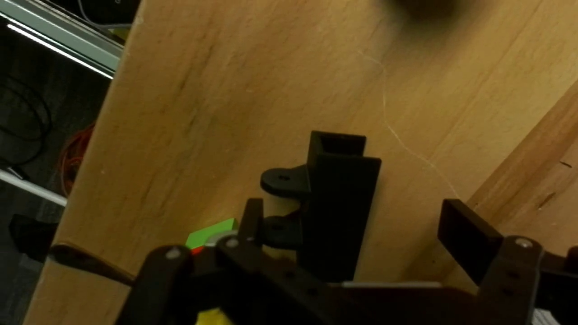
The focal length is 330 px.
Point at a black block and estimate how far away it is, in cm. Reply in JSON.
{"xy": [341, 202], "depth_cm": 16.3}
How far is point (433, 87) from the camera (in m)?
0.18
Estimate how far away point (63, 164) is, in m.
1.19
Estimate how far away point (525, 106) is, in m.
0.18
